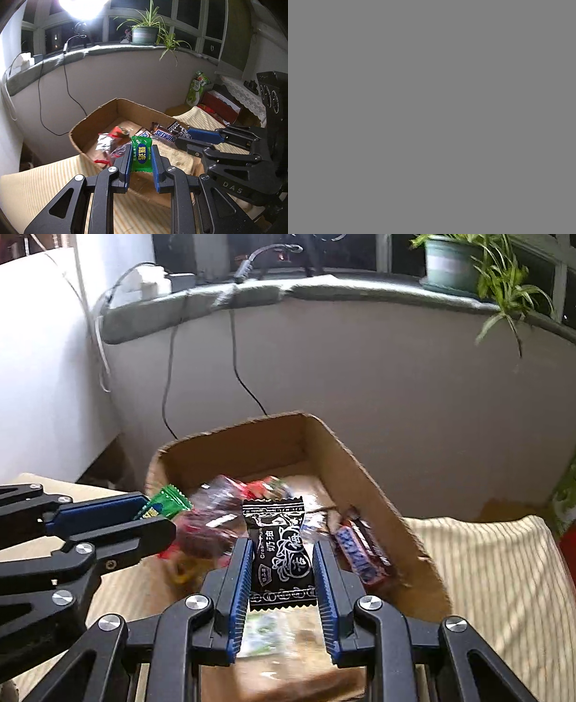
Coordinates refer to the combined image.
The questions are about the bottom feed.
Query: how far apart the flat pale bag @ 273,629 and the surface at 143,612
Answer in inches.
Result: 5 in
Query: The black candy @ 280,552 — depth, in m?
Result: 0.12 m
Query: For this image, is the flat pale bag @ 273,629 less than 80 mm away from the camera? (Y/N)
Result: N
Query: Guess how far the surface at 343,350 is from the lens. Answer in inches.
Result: 18 in
